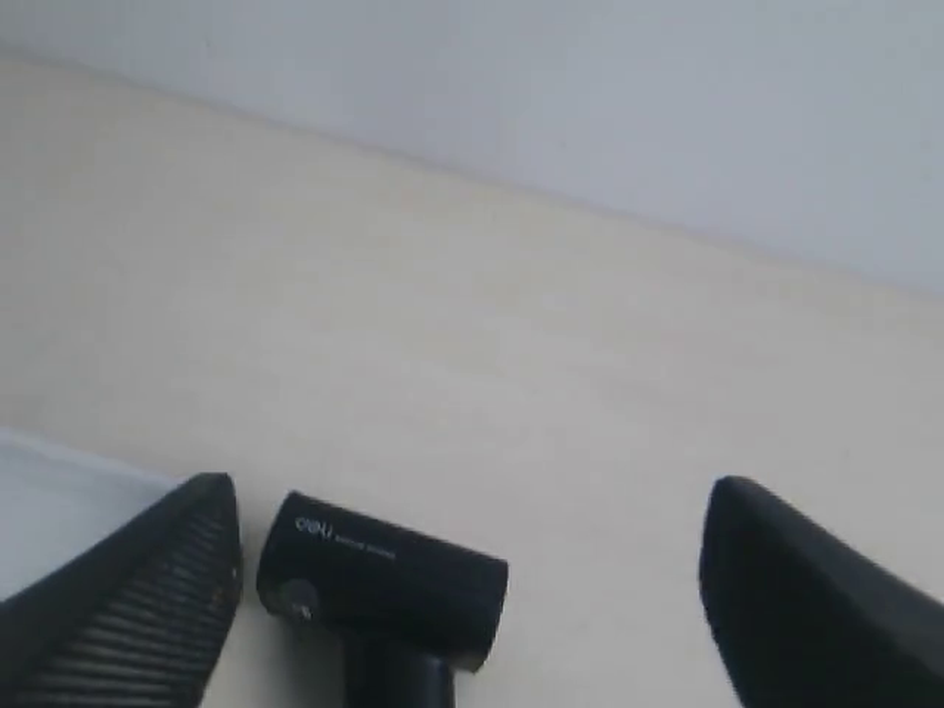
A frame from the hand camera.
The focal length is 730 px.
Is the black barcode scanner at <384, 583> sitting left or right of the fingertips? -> left
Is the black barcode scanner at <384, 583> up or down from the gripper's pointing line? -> down
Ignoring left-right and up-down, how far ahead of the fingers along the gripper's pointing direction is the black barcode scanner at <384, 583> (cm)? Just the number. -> 11.8
